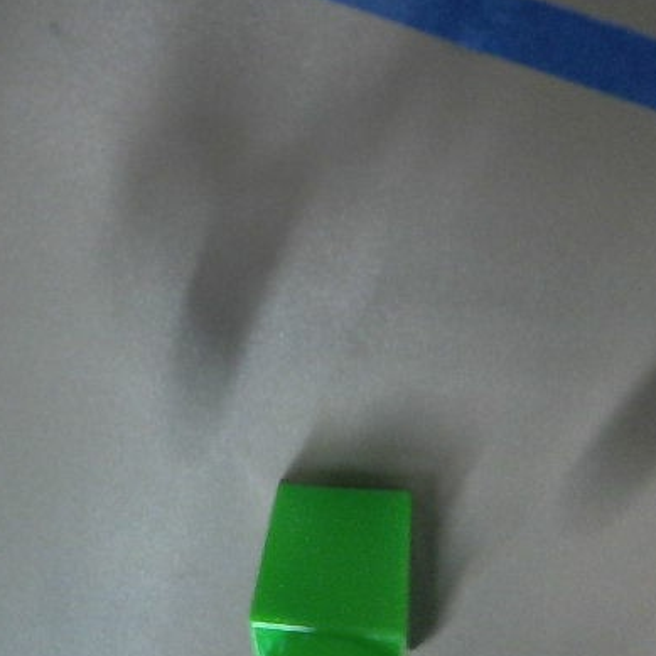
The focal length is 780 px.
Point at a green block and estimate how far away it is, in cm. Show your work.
Position in the image: (329, 618)
Edges: (256, 587), (408, 593)
Size in the image = √((408 − 256)² + (593 − 587)²) = 152 px
Actual size ≈ 3.1 cm
Depth = focal length × actual size / size in the image = 780 × 3.1 / 152 = 15.9 cm
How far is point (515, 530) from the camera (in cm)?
18.5
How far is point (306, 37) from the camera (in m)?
0.137
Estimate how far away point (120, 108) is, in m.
0.151
